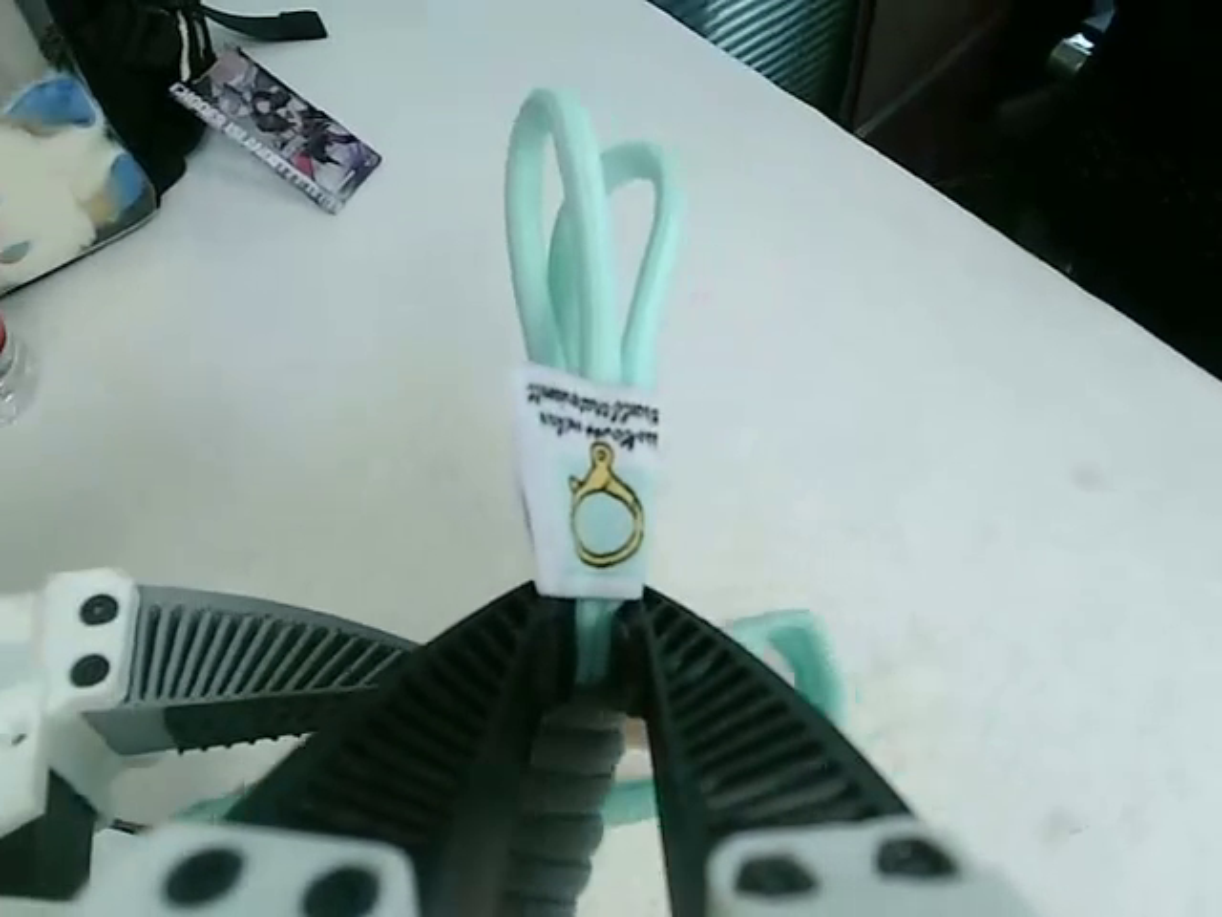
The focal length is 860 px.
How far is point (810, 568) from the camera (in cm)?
38.8
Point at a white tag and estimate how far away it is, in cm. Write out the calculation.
Pixel: (587, 438)
Edge pixels: (580, 597), (588, 383)
Span in the image = sqrt((588 - 580)^2 + (597 - 383)^2) = 214 px
Physical span: about 3.2 cm
Distance from the camera = focal length * physical span / span in the image = 860 * 3.2 / 214 = 12.9 cm
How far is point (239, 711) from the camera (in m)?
0.16
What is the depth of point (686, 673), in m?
0.11
